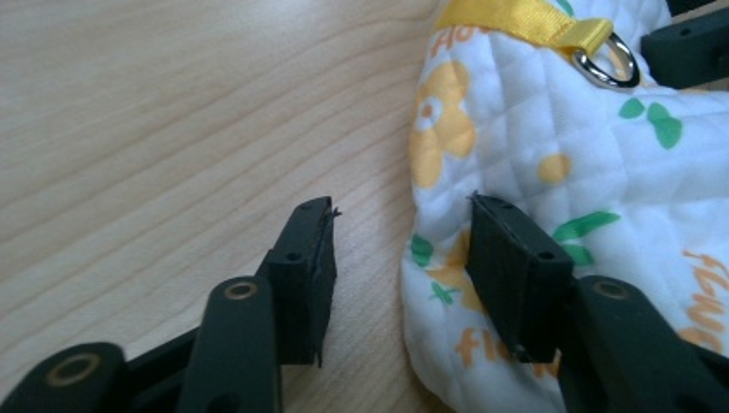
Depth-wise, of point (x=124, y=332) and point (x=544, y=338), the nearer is point (x=544, y=338).
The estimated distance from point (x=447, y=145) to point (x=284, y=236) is 48 mm.
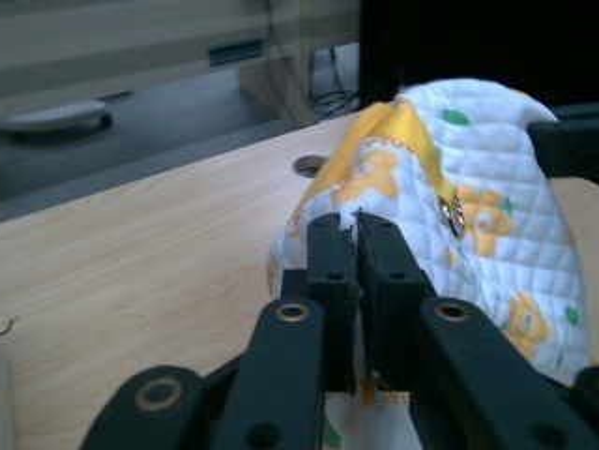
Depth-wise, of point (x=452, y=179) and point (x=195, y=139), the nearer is point (x=452, y=179).
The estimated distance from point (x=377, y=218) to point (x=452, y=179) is 82 mm.
